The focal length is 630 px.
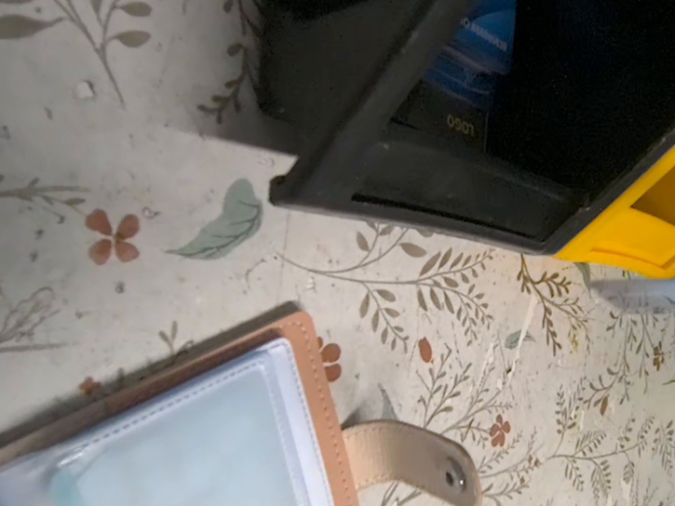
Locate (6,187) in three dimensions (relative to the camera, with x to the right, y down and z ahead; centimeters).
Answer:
(-6.3, -1.1, 14.3)

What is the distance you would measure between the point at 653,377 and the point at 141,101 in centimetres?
33.6

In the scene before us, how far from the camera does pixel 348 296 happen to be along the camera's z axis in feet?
0.662

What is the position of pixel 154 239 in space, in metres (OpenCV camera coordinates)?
(-0.041, -0.002, 0.162)

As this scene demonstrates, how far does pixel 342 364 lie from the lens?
20.0cm

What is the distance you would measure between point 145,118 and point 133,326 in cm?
4.5

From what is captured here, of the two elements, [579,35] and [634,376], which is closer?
[579,35]

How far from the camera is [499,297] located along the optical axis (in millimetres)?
254

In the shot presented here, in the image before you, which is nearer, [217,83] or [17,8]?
[17,8]

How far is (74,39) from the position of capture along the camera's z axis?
0.151 meters

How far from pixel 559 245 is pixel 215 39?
0.127 meters

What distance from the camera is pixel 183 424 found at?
156 mm

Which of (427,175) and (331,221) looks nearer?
(427,175)

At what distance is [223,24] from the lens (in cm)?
17.4

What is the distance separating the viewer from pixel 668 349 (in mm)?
382

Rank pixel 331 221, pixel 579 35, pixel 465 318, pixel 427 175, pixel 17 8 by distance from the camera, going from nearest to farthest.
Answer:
pixel 17 8 < pixel 427 175 < pixel 331 221 < pixel 579 35 < pixel 465 318

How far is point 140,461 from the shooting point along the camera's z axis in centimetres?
14.9

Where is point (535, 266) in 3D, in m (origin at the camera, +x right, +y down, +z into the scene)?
(0.090, 0.006, 0.272)

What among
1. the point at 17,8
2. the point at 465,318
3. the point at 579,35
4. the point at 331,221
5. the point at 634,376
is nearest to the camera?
the point at 17,8

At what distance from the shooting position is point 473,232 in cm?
19.0

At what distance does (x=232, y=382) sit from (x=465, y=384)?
10.9 cm

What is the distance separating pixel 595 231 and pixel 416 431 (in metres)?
0.099

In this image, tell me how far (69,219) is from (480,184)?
10.3 centimetres
